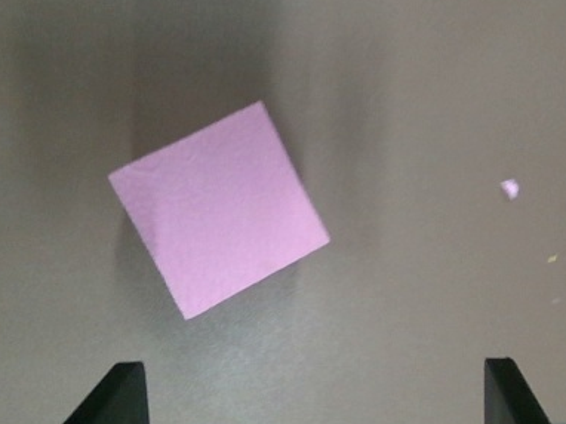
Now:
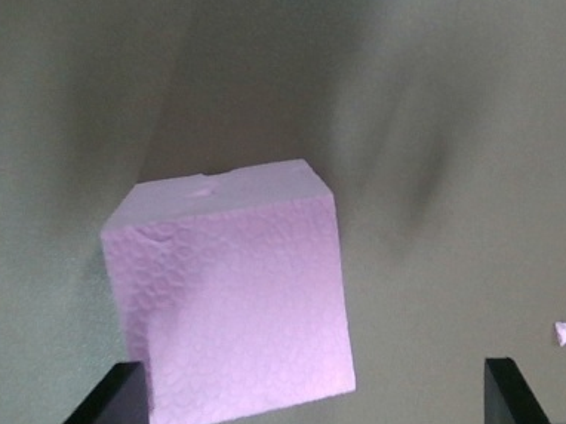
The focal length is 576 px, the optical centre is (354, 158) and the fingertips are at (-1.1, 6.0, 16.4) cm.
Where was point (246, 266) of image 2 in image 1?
[217, 171]
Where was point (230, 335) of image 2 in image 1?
[224, 225]
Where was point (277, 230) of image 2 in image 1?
[231, 138]
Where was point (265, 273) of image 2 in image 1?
[233, 172]
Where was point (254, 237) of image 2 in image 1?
[215, 149]
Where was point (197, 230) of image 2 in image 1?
[174, 155]
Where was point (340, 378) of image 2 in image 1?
[315, 236]
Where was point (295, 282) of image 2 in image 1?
[256, 173]
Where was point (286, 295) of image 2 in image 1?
[253, 185]
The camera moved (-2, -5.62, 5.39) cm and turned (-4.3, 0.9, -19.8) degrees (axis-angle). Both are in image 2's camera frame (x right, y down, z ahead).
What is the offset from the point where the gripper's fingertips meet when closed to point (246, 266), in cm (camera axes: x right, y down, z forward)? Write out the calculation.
Match in image 1: (217, 171)
Lens distortion: small
With the camera's turn undone = (217, 171) rotated by (4.3, -0.9, 19.8) degrees = (218, 79)
Shift in y = 79 - 266 = -187 px
Pixels from centre = 79 - 158 = -79 px
Depth = (focal length × move down - pixels from centre × move ahead) / shift = (576 × (-5.62) - (-79) × 5.39) / (-187) = (-3237.12 - (-425.81)) / (-187) = -2811.31 / (-187) = 15.0 cm
Right of the camera = (x - centre x) × depth / focal length = (246 - 354) × 15.0 / 576 = -2.8 cm
Down from the camera = (y - centre y) × depth / focal length = (266 - 158) × 15.0 / 576 = 2.8 cm
Offset = (right, down, depth) - fingertips = (-2.8, 2.8, 15.0) - (-1.1, 6.0, 16.4) = (-1.7, -3.2, -1.4) cm
Is that point where the fingertips would close? no
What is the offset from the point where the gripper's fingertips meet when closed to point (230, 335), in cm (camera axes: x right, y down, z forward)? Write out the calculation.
Match in image 1: (224, 225)
Lens distortion: small
With the camera's turn undone = (224, 225) rotated by (4.3, -0.9, 19.8) degrees = (207, 133)
Shift in y = 133 - 335 = -202 px
Pixels from centre = 133 - 158 = -25 px
Depth = (focal length × move down - pixels from centre × move ahead) / shift = (576 × (-5.62) - (-25) × 5.39) / (-202) = (-3237.12 - (-134.75)) / (-202) = -3102.37 / (-202) = 15.4 cm
Right of the camera = (x - centre x) × depth / focal length = (230 - 354) × 15.4 / 576 = -3.3 cm
Down from the camera = (y - centre y) × depth / focal length = (335 - 158) × 15.4 / 576 = 4.7 cm
Offset = (right, down, depth) - fingertips = (-3.3, 4.7, 15.4) - (-1.1, 6.0, 16.4) = (-2.2, -1.3, -1.0) cm
Is that point where the fingertips would close? maybe
